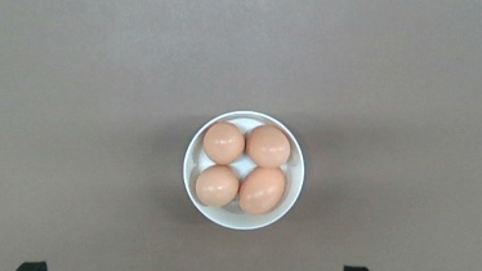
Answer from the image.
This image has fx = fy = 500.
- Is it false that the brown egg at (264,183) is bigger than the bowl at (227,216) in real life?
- yes
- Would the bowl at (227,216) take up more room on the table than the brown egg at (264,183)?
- yes
